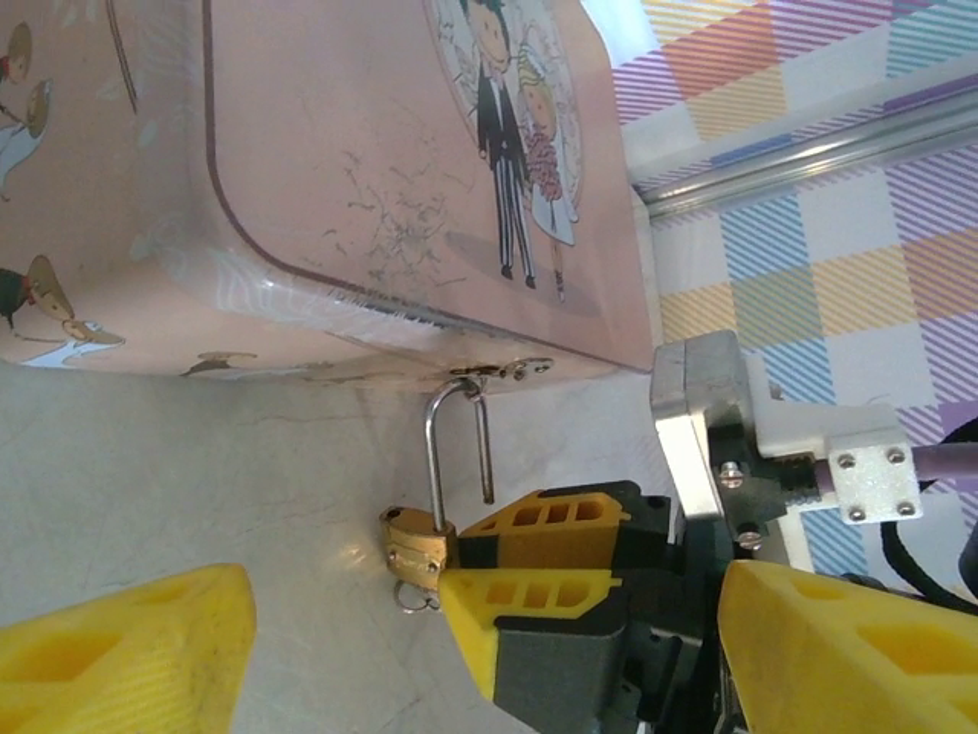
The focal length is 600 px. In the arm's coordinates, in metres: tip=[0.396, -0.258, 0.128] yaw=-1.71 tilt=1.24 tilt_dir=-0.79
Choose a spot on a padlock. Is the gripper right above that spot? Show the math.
Padlock: at (419, 539)
Where the gripper would land: (376, 599)
Error right in the picture ≈ 0.093 m
Error up in the picture ≈ 0.023 m
Picture right, in the arm's axes = (cos(yaw), sin(yaw)) = (cos(-1.71), sin(-1.71)) = (-0.139, -0.990)
Picture up, in the arm's axes = (-sin(yaw), cos(yaw)) = (0.990, -0.139)
Move = error right * picture right + error up * picture up = 0.093 * (-0.139, -0.990) + 0.023 * (0.990, -0.139) = (0.010, -0.095) m
New position = tip + move = (0.396, -0.258) + (0.010, -0.095) = (0.406, -0.353) m
Distance to move = sqrt(0.010^2 + (-0.095)^2) = 0.096 m
Lined up (within 0.02 m)? 0.096 >= 0.02, so no
